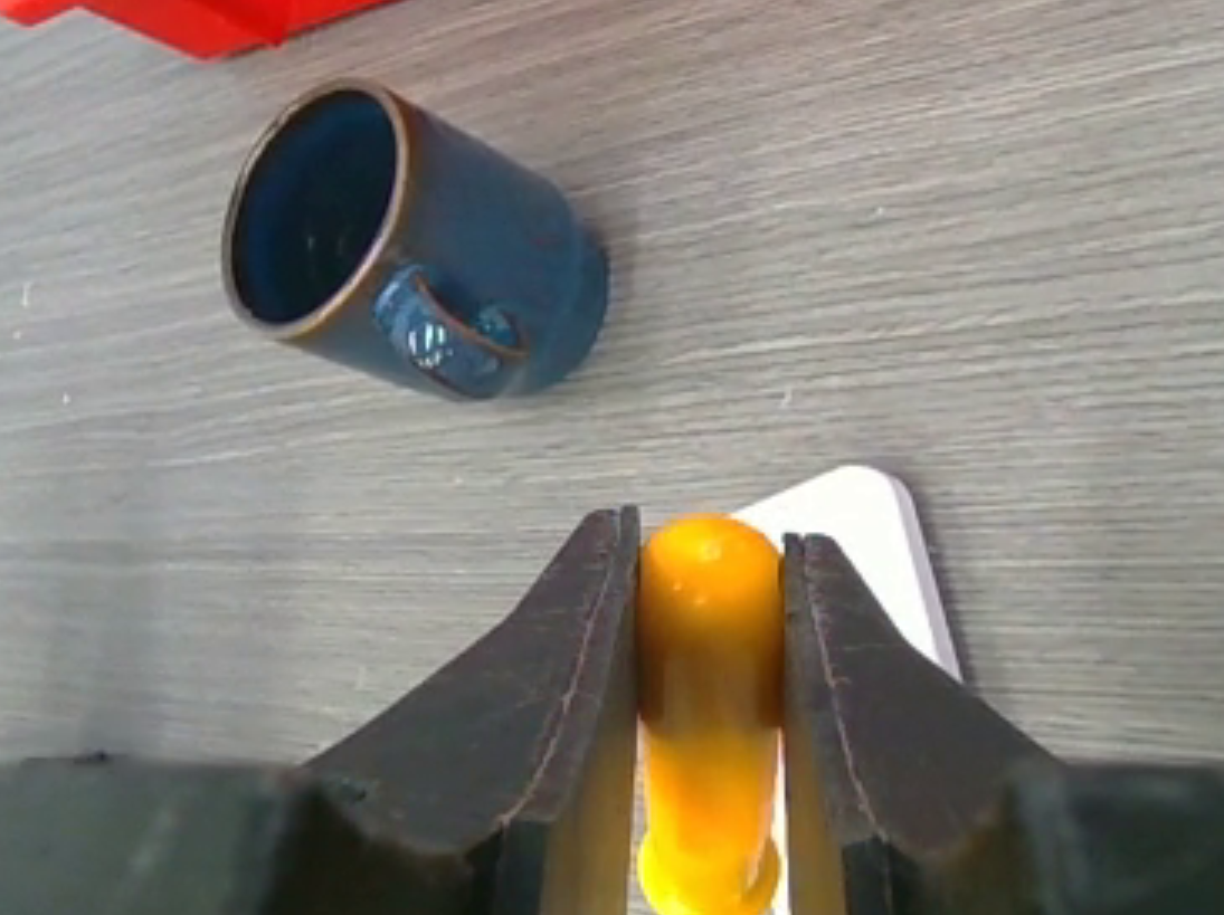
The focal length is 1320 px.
Which is farther from the spot the photo was taken from, the glazed blue cup or the orange-handled screwdriver?
Options: the glazed blue cup | the orange-handled screwdriver
Answer: the glazed blue cup
What's the grasp width for the glazed blue cup?
Options: 0.223 m | 0.060 m | 0.116 m
Answer: 0.060 m
Longest side of the glazed blue cup — how long?
Options: 0.095 m | 0.044 m
Answer: 0.095 m
Quick check: how far is the orange-handled screwdriver seen at [712, 574] from the glazed blue cup seen at [390, 249]?
Options: 0.328 m | 0.175 m
Answer: 0.175 m
